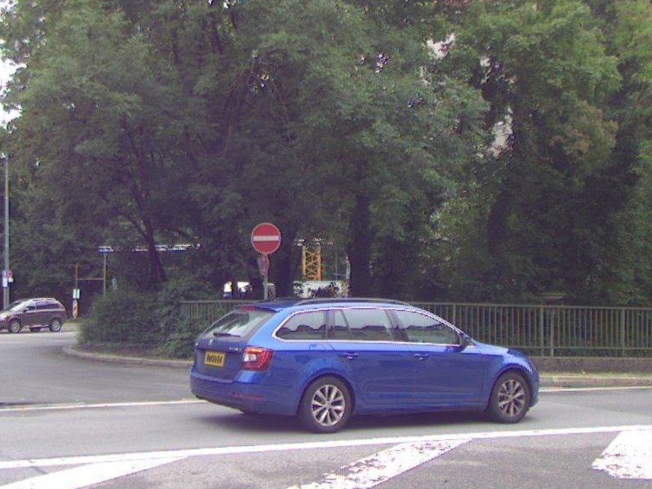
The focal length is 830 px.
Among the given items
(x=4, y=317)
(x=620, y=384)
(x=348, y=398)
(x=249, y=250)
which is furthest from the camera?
(x=4, y=317)

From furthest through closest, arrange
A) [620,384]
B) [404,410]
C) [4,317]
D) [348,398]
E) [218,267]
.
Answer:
[4,317] → [218,267] → [620,384] → [404,410] → [348,398]

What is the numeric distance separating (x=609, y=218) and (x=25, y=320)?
28.7 metres

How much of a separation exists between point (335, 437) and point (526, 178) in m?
19.5

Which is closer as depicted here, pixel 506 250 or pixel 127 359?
pixel 127 359

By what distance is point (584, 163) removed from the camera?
29.9m

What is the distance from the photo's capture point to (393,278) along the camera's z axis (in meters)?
23.6

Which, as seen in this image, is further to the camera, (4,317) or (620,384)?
(4,317)

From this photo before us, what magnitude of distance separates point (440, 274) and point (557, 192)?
445cm

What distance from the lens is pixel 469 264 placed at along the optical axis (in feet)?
88.7

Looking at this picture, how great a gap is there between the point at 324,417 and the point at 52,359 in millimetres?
8191

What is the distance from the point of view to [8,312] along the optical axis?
4095 cm

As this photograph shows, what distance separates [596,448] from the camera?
9.00 meters

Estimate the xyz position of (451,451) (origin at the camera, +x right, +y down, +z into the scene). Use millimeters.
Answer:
(1152, 1896, 8243)

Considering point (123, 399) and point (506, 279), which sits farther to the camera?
point (506, 279)

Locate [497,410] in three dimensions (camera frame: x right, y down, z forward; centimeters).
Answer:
(217, 208, 1142)

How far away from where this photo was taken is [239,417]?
9639mm

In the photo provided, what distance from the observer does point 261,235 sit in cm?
1705

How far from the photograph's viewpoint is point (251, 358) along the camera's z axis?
348 inches

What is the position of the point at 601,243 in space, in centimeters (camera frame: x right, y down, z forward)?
(771, 1, 2618)

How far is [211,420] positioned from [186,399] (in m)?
0.56

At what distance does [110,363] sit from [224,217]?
6057 mm

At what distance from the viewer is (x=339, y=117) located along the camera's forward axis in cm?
1804
